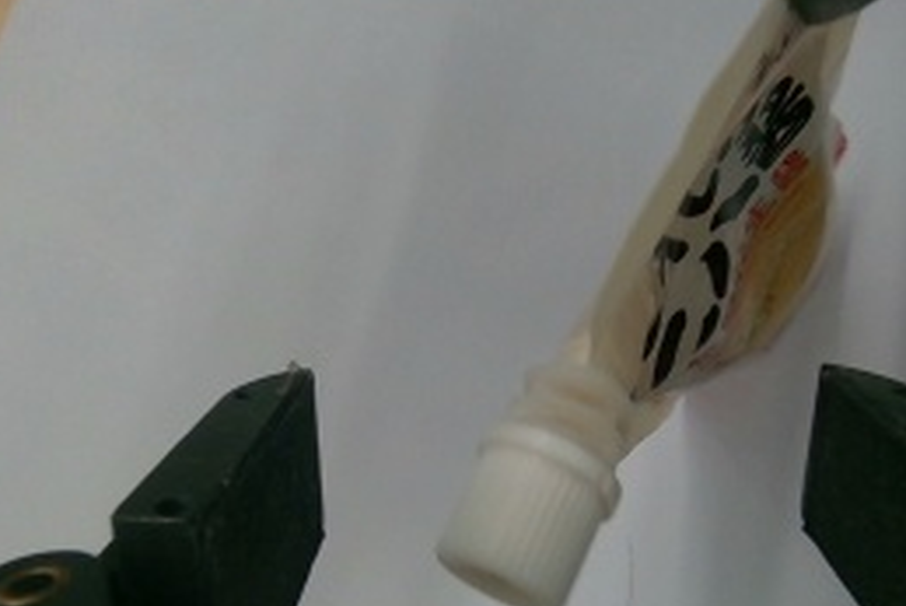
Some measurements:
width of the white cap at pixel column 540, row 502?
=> I'd estimate 17 millimeters.
